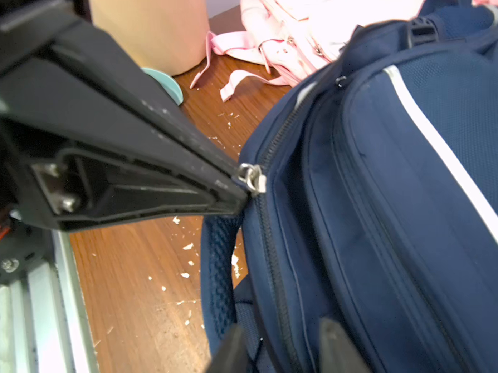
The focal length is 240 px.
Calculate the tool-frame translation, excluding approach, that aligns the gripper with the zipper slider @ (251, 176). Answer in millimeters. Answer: left by 6; up by 47
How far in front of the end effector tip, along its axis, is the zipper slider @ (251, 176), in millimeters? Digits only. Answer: 37
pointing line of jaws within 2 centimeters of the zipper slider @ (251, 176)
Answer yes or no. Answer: No
